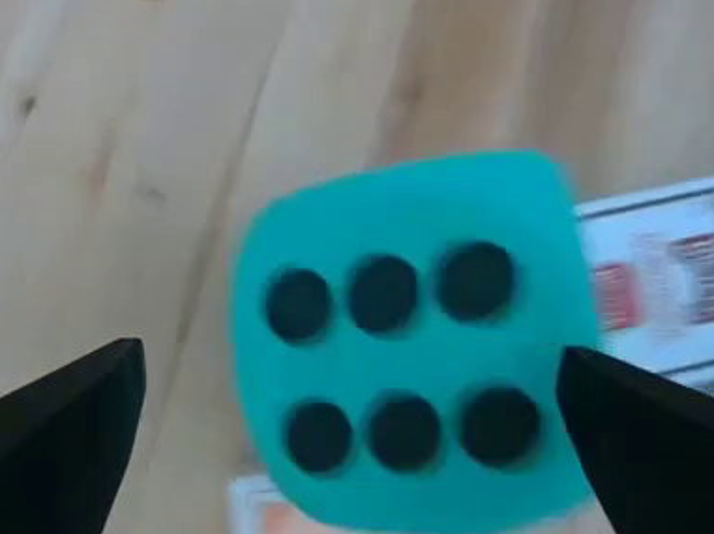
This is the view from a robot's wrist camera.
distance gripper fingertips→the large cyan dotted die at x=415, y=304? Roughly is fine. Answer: 0.02 metres
